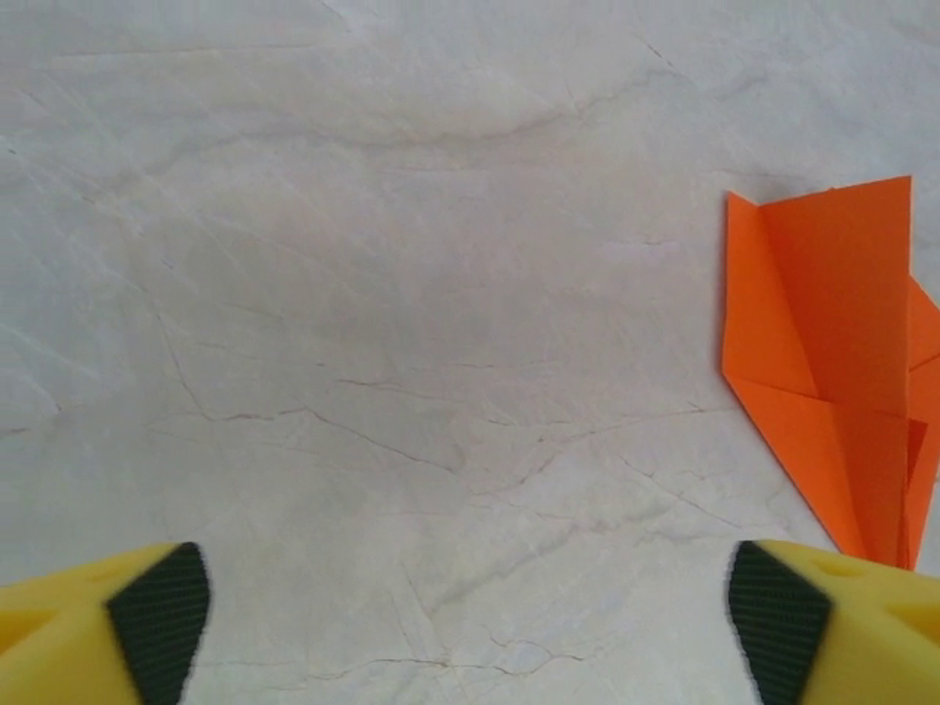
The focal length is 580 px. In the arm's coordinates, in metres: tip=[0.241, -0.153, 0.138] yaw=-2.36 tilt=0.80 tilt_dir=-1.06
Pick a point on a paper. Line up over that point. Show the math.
Paper: at (830, 359)
Spot straight below the gripper: (374, 556)
Gap right in the image ≈ 0.203 m
Gap up in the image ≈ 0.081 m
Image right, in the arm's axes = (cos(yaw), sin(yaw)) = (cos(-2.36), sin(-2.36)) = (-0.710, -0.704)
Image up, in the arm's axes = (-sin(yaw), cos(yaw)) = (0.704, -0.710)
Move = gap right × image right + gap up × image up = 0.203 × (-0.710, -0.704) + 0.081 × (0.704, -0.710) = (-0.087, -0.200) m
New position = tip + move = (0.241, -0.153) + (-0.087, -0.200) = (0.154, -0.353) m
Distance to move = √((-0.087)² + (-0.200)²) = 0.218 m
Lined up before the move (within 0.02 m)? 0.218 ≥ 0.02, so no
